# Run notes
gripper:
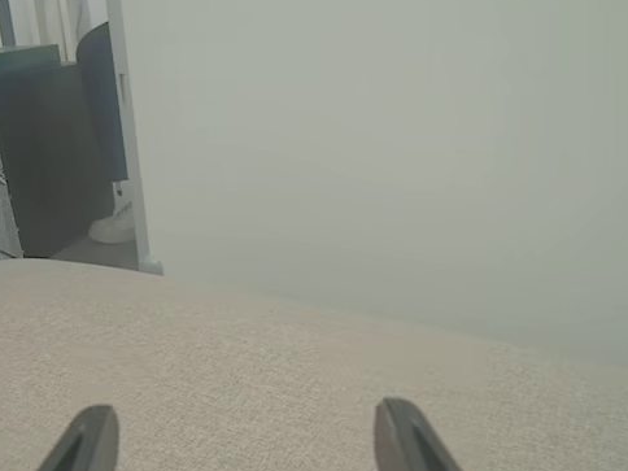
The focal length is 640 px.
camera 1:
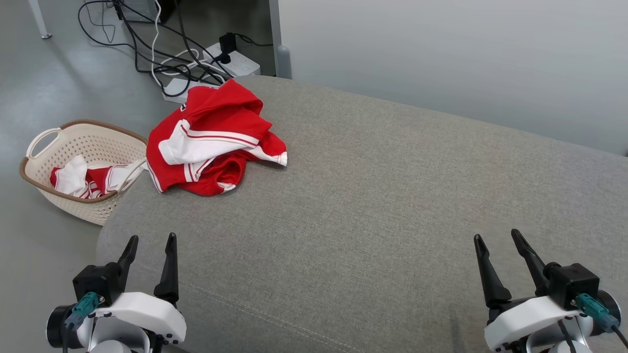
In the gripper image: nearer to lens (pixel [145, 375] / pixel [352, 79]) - pixel [145, 375]
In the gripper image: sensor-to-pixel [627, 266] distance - 70.9 cm
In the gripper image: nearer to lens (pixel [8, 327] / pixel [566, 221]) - pixel [8, 327]
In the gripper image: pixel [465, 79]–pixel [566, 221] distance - 18.3 cm
